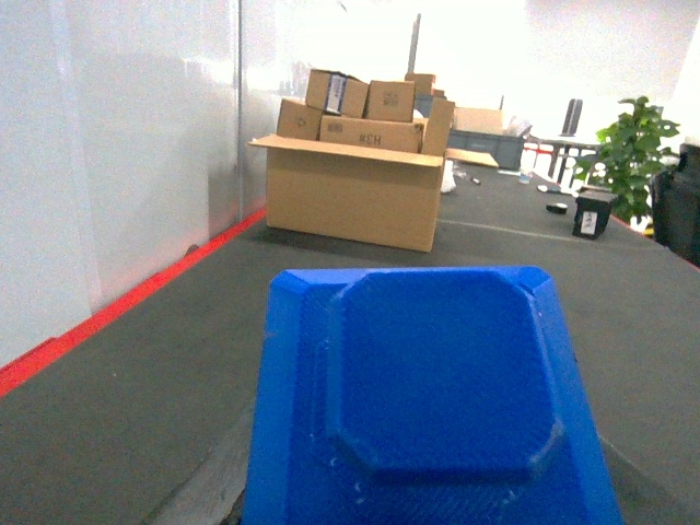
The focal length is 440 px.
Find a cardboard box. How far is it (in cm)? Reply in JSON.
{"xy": [336, 93], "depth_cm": 112.0}
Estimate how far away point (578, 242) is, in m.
1.417
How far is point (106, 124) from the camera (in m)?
0.699
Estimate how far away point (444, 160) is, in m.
1.074
